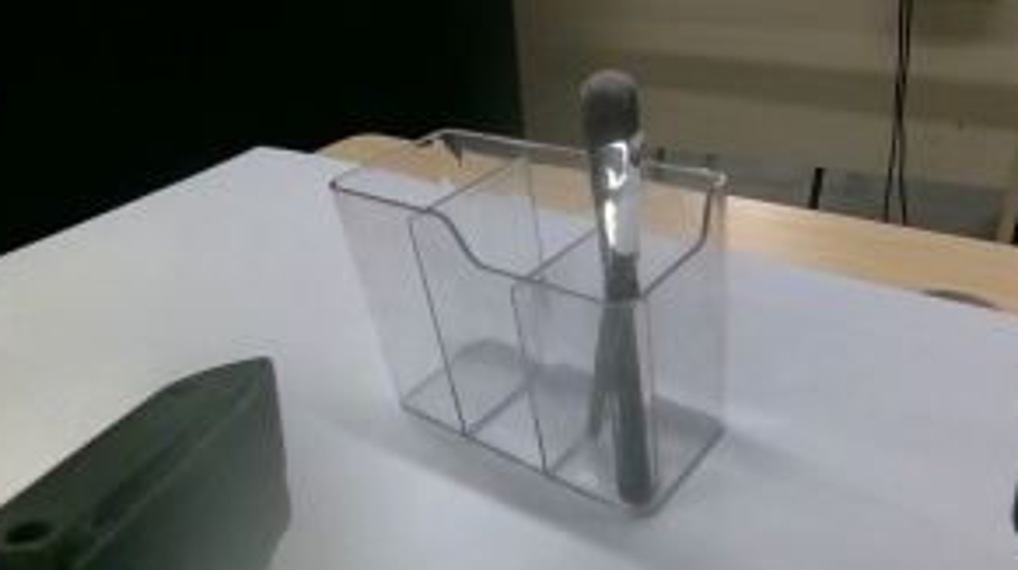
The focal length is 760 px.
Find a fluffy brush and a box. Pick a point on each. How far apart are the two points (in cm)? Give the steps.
Fluffy brush: at (613, 110), depth ≈ 24.7 cm
Box: at (540, 312), depth ≈ 22.7 cm
Difference in the image plane ≈ 7.0 cm
Depth difference = 24.7 - 22.7 = 2.0 cm
Total distance = sqrt(difference in the image plane^2 + depth difference^2) = sqrt(7.0^2 + 2.0^2) = 7.3 cm
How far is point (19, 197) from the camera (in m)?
0.820
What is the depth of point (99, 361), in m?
0.379
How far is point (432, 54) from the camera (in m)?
1.247
